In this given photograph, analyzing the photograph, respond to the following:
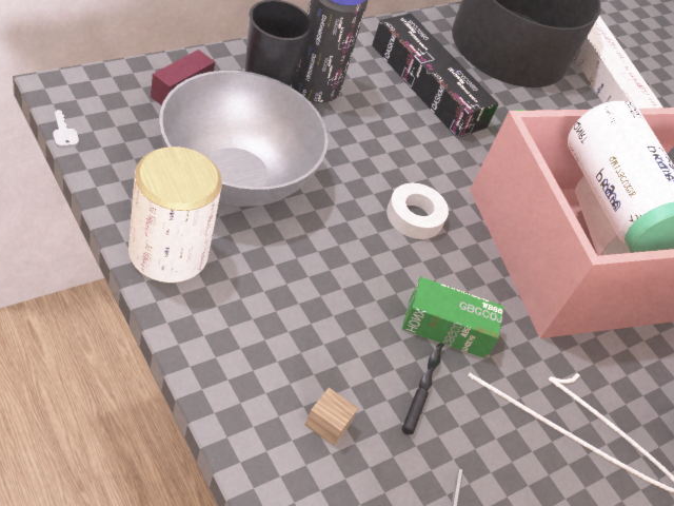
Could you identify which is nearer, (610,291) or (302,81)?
(610,291)

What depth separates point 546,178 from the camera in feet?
2.810

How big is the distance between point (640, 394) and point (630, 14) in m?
0.684

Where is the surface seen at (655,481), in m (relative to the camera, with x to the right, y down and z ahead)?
(0.290, 0.207, 0.807)

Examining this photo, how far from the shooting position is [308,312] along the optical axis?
33.12 inches

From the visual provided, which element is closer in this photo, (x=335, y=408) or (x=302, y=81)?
(x=335, y=408)

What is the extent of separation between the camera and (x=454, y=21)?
1189mm

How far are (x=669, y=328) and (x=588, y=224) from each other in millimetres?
138

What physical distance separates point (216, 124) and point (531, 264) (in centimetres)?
36.0

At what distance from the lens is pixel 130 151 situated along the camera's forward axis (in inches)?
36.15

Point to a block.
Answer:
(331, 416)

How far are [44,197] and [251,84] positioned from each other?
56.7 centimetres

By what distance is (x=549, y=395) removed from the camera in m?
0.845

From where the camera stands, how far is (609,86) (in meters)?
1.148

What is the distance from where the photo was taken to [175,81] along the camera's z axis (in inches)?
37.43

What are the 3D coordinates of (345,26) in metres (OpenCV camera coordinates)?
(0.009, -0.240, 0.947)

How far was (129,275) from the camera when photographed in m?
0.821
